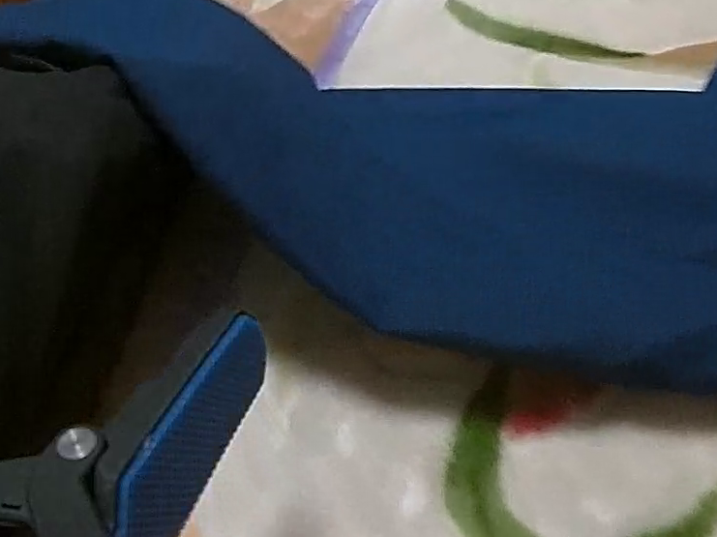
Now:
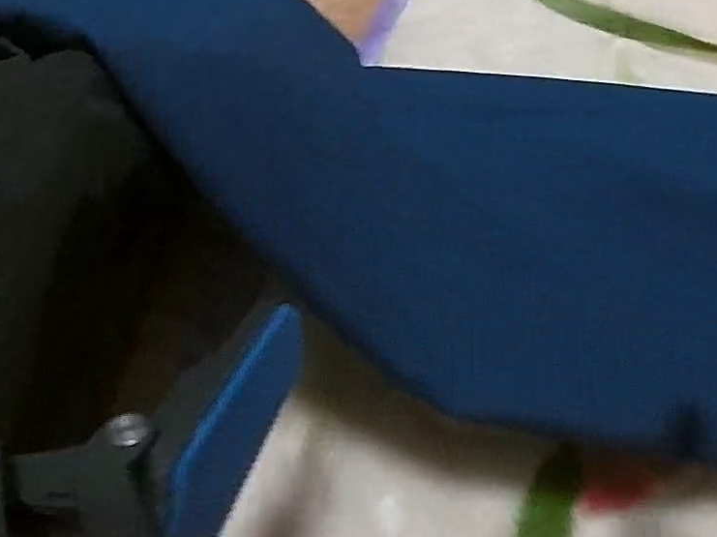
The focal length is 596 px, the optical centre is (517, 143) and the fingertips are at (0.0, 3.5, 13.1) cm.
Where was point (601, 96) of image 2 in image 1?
[520, 99]
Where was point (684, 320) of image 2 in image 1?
[614, 277]
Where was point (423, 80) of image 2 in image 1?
[371, 97]
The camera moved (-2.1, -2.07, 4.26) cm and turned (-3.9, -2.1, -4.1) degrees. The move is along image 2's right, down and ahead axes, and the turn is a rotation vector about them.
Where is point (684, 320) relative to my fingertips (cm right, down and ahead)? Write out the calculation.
Match in image 1: (614, 277)
Lens distortion: too large to triangulate
Estimated depth ~ 15.5 cm
Right of the camera ~ 4.6 cm
Down from the camera ~ 4.9 cm
From the fingertips = (right, down, depth) - fingertips = (4.6, 4.9, 15.5) - (0.0, 3.5, 13.1) = (4.6, 1.4, 2.4) cm
Is that point where the fingertips would close? no
